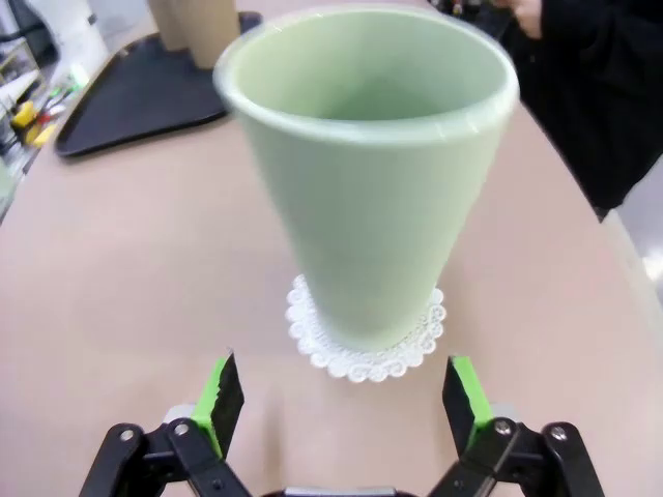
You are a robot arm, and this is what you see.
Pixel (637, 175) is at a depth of 426 millimeters.
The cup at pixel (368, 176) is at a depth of 87 millimeters.
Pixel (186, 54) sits 467 millimeters from the camera.
